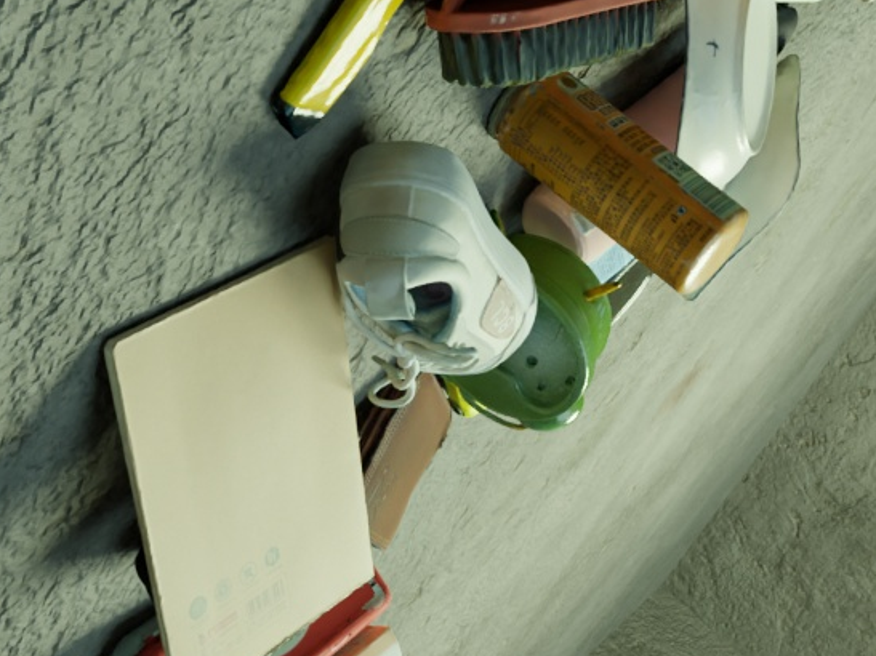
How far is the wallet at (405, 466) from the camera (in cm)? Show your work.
Edges: (444, 392), (369, 537)
Real size parallel to the image plane ≈ 11.1 cm
Size in pixels = √((444 − 369)² + (537 − 392)²) = 163 px
Focal length ≈ 1470 px
Distance = focal length × real size ÷ size in pixels = 1470 × 11.1 ÷ 163 = 100.1 cm
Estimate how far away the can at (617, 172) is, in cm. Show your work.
Edges: (506, 89), (726, 262)
Real size parallel to the image plane ≈ 15.3 cm
Size in pixels = √((726 − 506)² + (262 − 89)²) = 280 px
Distance = focal length × real size ÷ size in pixels = 1470 × 15.3 ÷ 280 = 80.3 cm
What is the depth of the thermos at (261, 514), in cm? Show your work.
Edges: (135, 509), (368, 509)
Real size parallel to the image plane ≈ 13.1 cm
Size in pixels = 368 − 135 = 233 px
Distance = focal length × real size ÷ size in pixels = 1470 × 13.1 ÷ 233 = 82.6 cm
